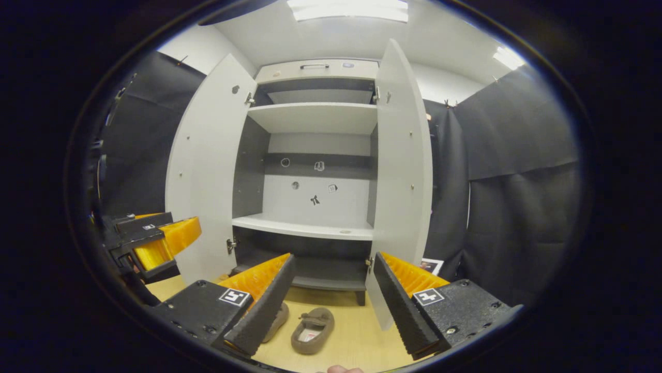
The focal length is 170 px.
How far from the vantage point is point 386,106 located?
0.375m

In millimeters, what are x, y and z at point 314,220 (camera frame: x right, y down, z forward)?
(-81, 152, 732)

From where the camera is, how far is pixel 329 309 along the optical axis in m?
0.425

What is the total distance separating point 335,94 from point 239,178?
55.9 centimetres

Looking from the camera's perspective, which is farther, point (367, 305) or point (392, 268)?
point (367, 305)

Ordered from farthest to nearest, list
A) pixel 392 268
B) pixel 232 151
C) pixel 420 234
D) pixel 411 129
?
pixel 232 151
pixel 411 129
pixel 420 234
pixel 392 268

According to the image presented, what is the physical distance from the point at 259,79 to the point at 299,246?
85.9 centimetres

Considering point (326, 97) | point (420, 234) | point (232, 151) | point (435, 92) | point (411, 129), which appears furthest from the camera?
point (435, 92)

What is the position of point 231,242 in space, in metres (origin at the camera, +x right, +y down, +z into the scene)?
(-0.334, 0.197, 0.455)

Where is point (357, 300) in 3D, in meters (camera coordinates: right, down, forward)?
(0.093, 0.459, 0.483)

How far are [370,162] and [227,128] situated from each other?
58.8cm

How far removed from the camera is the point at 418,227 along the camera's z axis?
7.84 inches

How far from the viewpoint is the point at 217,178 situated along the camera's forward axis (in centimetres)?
40.0

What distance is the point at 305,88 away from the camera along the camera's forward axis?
1.879 feet

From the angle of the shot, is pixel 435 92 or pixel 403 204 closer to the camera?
pixel 403 204

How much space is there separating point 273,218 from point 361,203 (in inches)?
16.47

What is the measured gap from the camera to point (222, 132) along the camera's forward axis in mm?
385

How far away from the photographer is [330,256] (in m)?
0.685

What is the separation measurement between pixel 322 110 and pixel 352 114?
4.31 inches

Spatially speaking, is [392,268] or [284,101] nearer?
[392,268]

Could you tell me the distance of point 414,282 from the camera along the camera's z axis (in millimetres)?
89

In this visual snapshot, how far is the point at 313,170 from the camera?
0.740 metres

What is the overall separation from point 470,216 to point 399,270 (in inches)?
45.52
